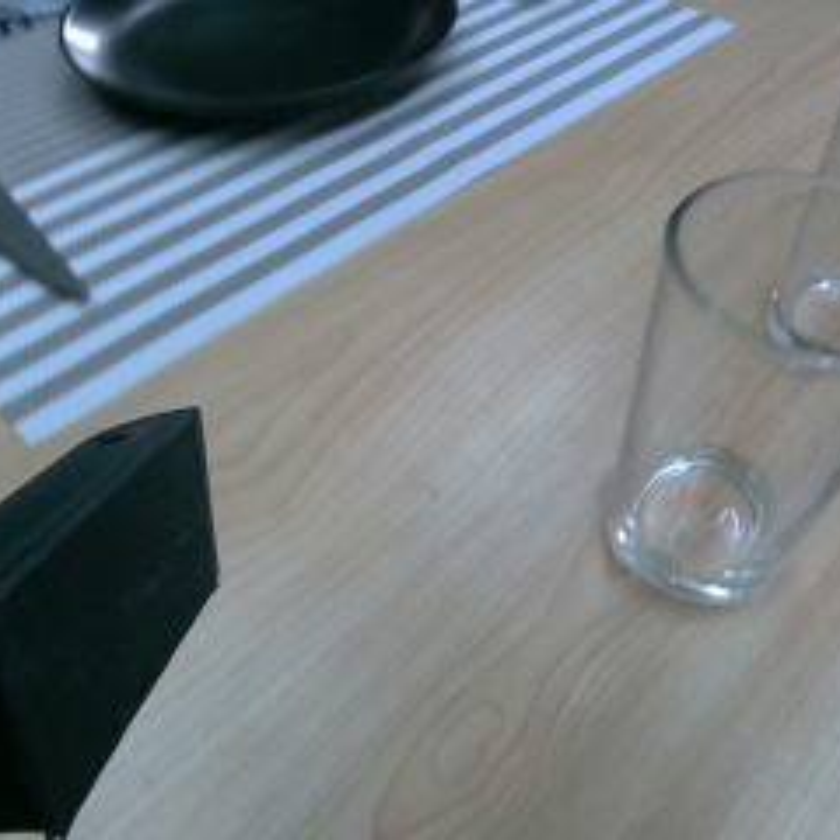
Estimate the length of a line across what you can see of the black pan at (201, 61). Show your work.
Real size ~ 18.1 cm
Opposite edges: (68, 59), (425, 59)
Size in pixels = 425 - 68 = 357 px
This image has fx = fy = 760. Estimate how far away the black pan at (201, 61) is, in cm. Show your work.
Distance = focal length * real size / size in pixels = 760 * 18.1 / 357 = 38.5 cm
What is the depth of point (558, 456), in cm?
26.3
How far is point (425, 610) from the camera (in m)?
0.227
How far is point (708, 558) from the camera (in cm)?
20.4
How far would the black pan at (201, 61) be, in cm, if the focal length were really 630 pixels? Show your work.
Distance = focal length * real size / size in pixels = 630 * 18.1 / 357 = 31.9 cm
